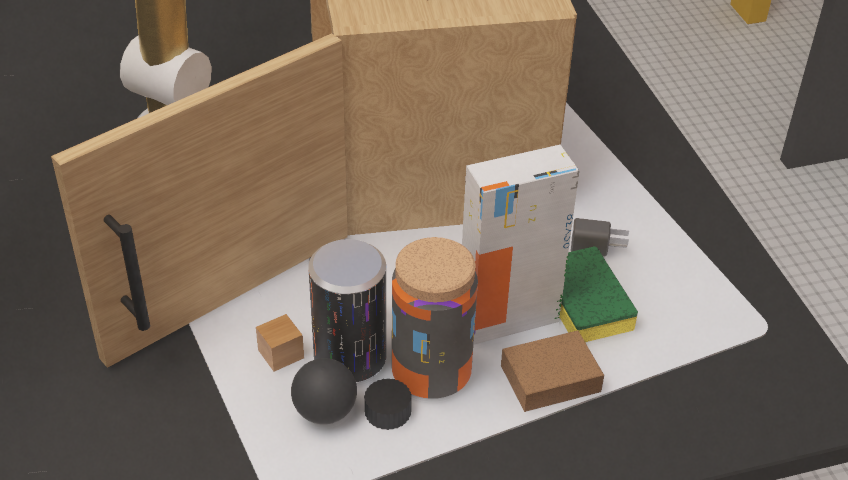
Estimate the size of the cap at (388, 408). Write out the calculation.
True size ≈ 4.5 cm
Edges: (388, 378), (388, 429)
Size in the image = 429 - 378 = 51 px
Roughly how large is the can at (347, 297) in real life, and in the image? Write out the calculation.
True size ≈ 11.3 cm
Edges: (347, 239), (347, 366)
Size in the image = 366 - 239 = 127 px
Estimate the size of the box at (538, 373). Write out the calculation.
True size ≈ 7.9 cm
Edges: (509, 381), (594, 359)
Size in the image = √((594 - 509)² + (381 - 359)²) = 88 px
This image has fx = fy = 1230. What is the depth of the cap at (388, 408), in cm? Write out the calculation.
Distance = focal length · true size / size in the image = 1230 · 4.5 / 51 = 108.5 cm
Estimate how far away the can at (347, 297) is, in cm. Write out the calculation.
Distance = focal length · true size / size in the image = 1230 · 11.3 / 127 = 109.4 cm
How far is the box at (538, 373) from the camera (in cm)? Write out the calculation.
Distance = focal length · true size / size in the image = 1230 · 7.9 / 88 = 110.4 cm
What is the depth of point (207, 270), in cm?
112.5
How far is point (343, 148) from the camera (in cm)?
116.0
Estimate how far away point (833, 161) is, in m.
2.767
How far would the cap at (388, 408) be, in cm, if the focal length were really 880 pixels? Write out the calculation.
Distance = focal length · true size / size in the image = 880 · 4.5 / 51 = 77.6 cm
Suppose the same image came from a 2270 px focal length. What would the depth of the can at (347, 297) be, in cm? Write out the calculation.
Distance = focal length · true size / size in the image = 2270 · 11.3 / 127 = 202.0 cm
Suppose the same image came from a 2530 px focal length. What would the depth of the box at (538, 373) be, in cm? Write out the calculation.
Distance = focal length · true size / size in the image = 2530 · 7.9 / 88 = 227.1 cm
